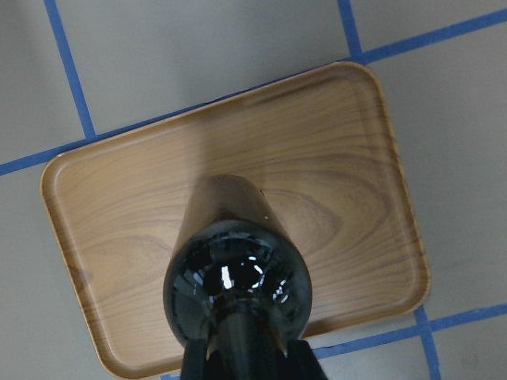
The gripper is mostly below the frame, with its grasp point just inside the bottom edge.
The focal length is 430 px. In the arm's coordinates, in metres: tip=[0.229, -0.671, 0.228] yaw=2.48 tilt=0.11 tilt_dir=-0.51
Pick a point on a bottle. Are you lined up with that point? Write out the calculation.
Bottle: at (239, 282)
Going straight down, the gripper lands at: (254, 245)
Offset right in the picture ≈ -0.005 m
Offset up in the picture ≈ 0.023 m (as if seen from straight overhead; perspective puts the point's pixel below the landing spot)
Picture right, in the arm's axes = (cos(yaw), sin(yaw)) = (cos(2.48), sin(2.48)) = (-0.789, 0.614)
Picture up, in the arm's axes = (-sin(yaw), cos(yaw)) = (-0.614, -0.789)
Move = offset right · picture right + offset up · picture up = -0.005 · (-0.789, 0.614) + 0.023 · (-0.614, -0.789) = (-0.010, -0.021) m
New position = tip + move = (0.229, -0.671) + (-0.010, -0.021) = (0.219, -0.692) m
Length of the move = √((-0.010)² + (-0.021)²) = 0.023 m
Lined up (within 0.02 m)? 0.023 ≥ 0.02, so no
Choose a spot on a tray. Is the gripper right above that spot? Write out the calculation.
Tray: at (321, 175)
Going straight down, the gripper lands at: (254, 245)
Offset right in the picture ≈ 0.057 m
Offset up in the picture ≈ 0.063 m
Picture right, in the arm's axes = (cos(yaw), sin(yaw)) = (cos(2.48), sin(2.48)) = (-0.789, 0.614)
Picture up, in the arm's axes = (-sin(yaw), cos(yaw)) = (-0.614, -0.789)
Move = offset right · picture right + offset up · picture up = 0.057 · (-0.789, 0.614) + 0.063 · (-0.614, -0.789) = (-0.084, -0.015) m
New position = tip + move = (0.229, -0.671) + (-0.084, -0.015) = (0.145, -0.686) m
Length of the move = √((-0.084)² + (-0.015)²) = 0.085 m
Lined up (within 0.02 m)? 0.085 ≥ 0.02, so no
